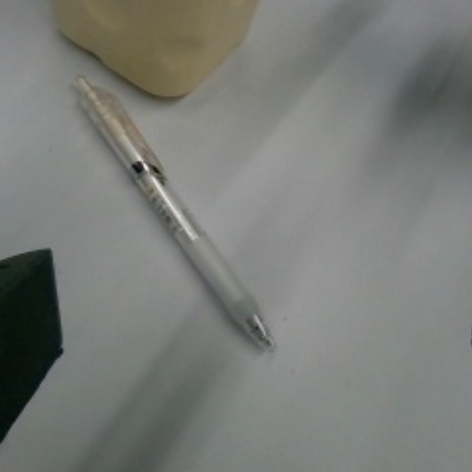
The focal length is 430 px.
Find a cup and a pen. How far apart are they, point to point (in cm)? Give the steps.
Cup: at (154, 38), depth ≈ 17.7 cm
Pen: at (170, 209), depth ≈ 18.0 cm
Difference in the image plane ≈ 7.1 cm
Depth difference = 18.0 - 17.7 = 0.3 cm
Distance = √(difference in the image plane² + depth difference²) = √(7.1² + 0.3²) = 7.1 cm
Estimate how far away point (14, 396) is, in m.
0.070
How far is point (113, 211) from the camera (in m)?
0.184
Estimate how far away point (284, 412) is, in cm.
16.9
